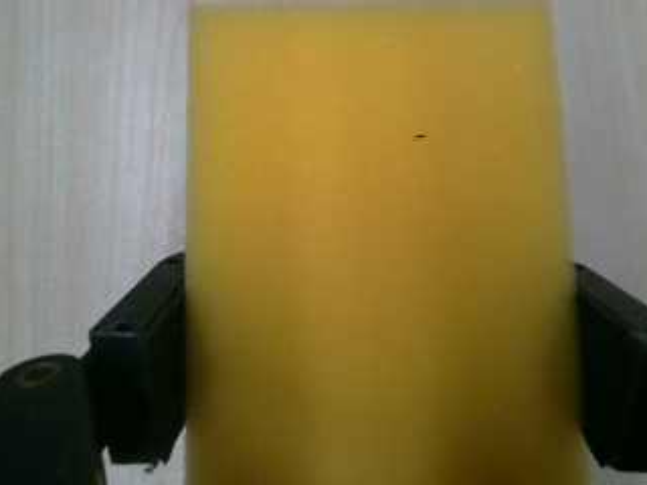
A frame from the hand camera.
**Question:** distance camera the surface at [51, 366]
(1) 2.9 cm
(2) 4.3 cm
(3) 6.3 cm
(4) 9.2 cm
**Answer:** (3) 6.3 cm

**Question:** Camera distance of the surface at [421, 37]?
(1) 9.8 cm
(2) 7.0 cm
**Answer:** (2) 7.0 cm

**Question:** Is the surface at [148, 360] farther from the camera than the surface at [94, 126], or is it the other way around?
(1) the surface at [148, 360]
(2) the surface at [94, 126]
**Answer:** (2) the surface at [94, 126]

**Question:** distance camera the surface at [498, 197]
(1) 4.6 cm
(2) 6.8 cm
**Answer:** (2) 6.8 cm

